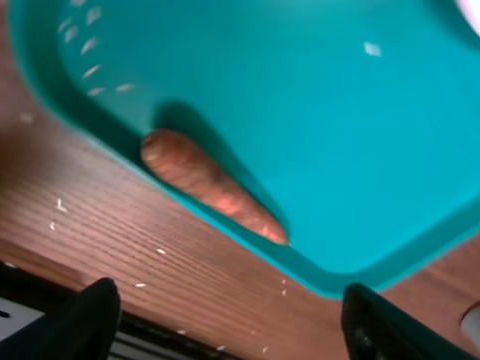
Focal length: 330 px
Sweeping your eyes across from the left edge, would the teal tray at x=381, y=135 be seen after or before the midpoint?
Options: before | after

after

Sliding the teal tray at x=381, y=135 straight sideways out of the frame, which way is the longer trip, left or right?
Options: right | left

left

